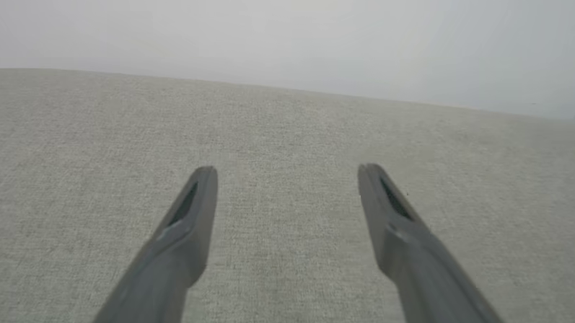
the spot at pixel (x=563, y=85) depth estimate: 66.5 centimetres
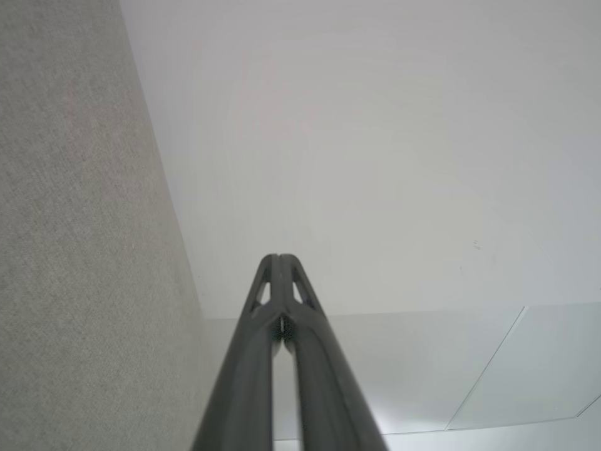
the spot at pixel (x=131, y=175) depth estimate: 30.0 centimetres
